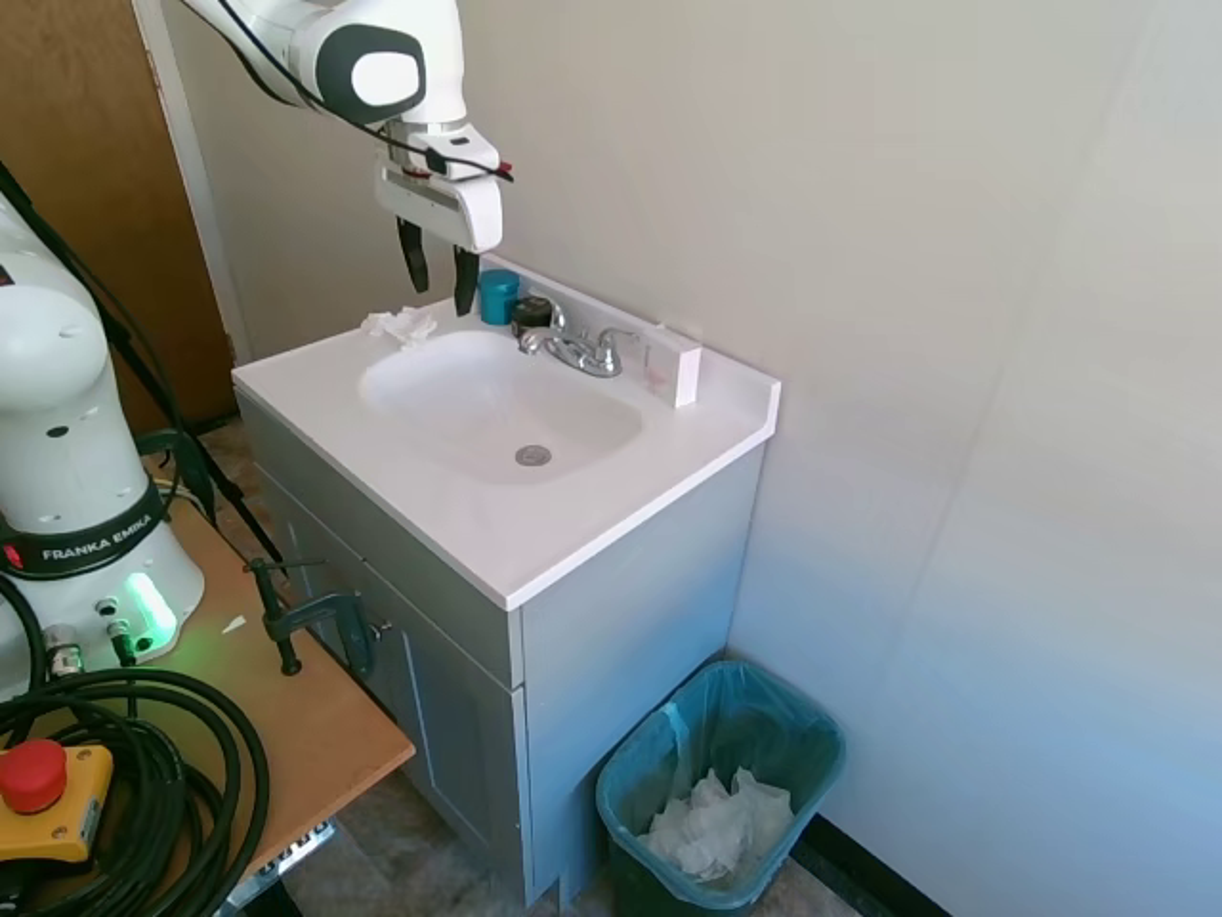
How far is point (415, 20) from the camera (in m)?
0.708
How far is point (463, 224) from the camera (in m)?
0.807
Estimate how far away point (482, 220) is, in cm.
79.5
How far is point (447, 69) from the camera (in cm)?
74.9
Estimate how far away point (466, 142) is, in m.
0.781
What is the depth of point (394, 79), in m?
0.699
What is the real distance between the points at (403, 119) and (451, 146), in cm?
5.7
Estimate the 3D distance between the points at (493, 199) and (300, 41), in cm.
22.2
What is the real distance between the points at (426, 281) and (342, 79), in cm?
30.1
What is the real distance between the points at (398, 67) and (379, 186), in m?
0.214
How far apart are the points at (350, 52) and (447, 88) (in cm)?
12.0
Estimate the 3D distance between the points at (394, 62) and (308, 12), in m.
0.089
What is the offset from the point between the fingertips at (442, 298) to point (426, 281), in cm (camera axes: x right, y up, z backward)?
-2.4, 2.6, -2.0
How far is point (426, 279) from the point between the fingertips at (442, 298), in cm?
4.1
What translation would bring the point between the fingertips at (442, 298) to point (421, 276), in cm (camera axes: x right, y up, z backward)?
-2.9, 3.1, -1.0
